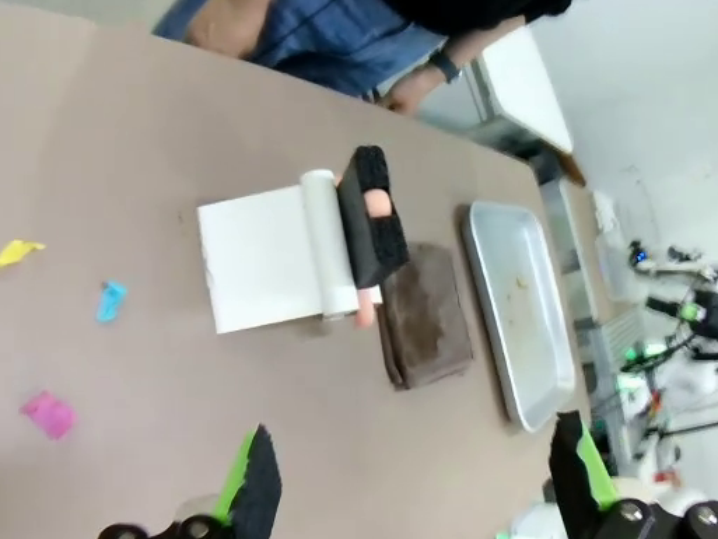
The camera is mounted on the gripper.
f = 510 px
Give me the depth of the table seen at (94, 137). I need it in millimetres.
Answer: About 334 mm
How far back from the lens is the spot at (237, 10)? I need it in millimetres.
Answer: About 513 mm
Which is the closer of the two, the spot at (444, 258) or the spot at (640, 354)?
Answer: The spot at (444, 258)
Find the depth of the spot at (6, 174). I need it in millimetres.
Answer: About 276 mm
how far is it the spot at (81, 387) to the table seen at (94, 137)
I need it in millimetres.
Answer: About 179 mm
